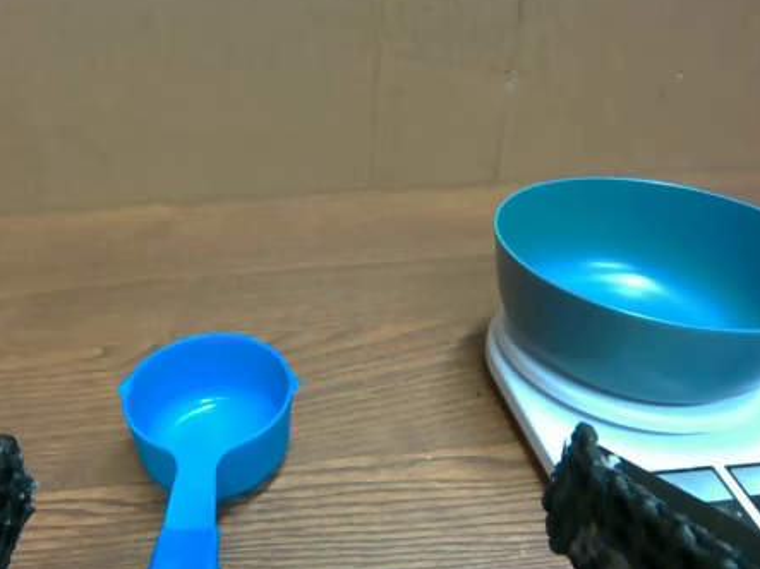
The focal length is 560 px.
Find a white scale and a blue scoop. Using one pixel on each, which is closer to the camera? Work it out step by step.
White scale: pixel (747, 449), depth ≈ 27.9 cm
Blue scoop: pixel (208, 389), depth ≈ 33.1 cm
Comparison: 27.9 < 33.1
Answer: white scale
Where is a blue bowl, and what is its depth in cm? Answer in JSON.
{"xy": [673, 293], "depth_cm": 35.5}
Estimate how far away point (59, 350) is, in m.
0.393
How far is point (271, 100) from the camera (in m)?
0.577
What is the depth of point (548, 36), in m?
0.577
